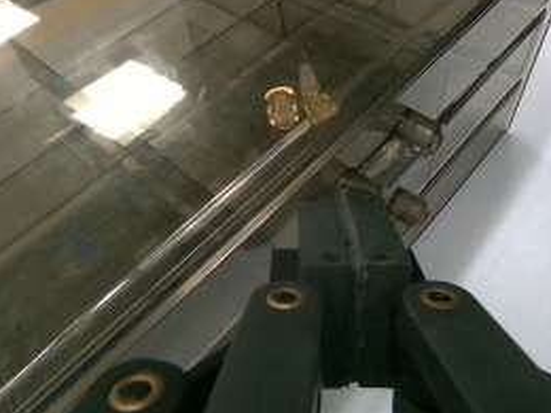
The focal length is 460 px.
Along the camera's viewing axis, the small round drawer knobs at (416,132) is 11.2 centimeters out.
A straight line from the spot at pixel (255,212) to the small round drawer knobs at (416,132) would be 5.4 centimeters long.
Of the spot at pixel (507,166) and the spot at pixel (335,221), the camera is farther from the spot at pixel (507,166).
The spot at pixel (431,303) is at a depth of 7.0 centimeters.
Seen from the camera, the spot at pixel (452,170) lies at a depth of 18.7 centimeters.
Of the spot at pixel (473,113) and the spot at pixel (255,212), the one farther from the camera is the spot at pixel (473,113).
